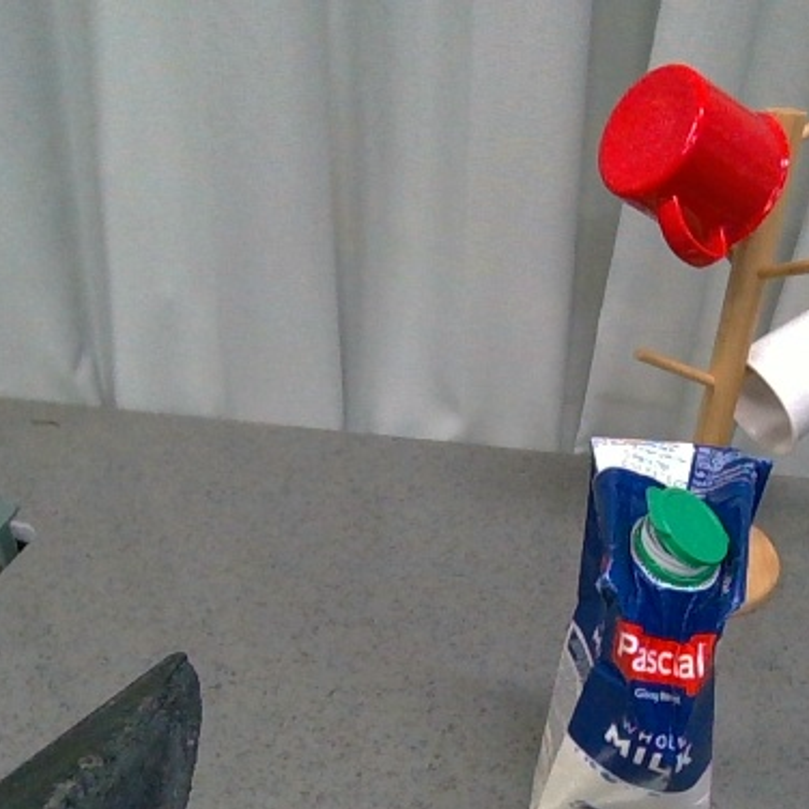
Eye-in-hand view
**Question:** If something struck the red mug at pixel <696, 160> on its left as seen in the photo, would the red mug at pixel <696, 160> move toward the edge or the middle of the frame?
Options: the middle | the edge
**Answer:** the edge

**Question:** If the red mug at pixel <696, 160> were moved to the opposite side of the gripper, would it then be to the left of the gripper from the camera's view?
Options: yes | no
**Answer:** yes

